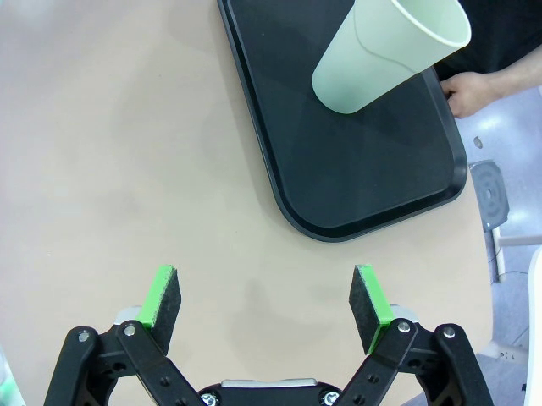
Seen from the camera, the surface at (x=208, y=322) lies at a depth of 262 millimeters.
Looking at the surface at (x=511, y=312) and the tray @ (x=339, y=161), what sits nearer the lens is the tray @ (x=339, y=161).
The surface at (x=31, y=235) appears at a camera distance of 230 millimeters.
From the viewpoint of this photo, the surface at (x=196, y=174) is 276 millimeters away.
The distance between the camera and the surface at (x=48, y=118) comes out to 246 millimeters.
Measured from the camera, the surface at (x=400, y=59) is 194 millimeters away.
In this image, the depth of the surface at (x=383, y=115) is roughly 330 millimeters.
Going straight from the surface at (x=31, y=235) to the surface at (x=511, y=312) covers 2055 millimeters.
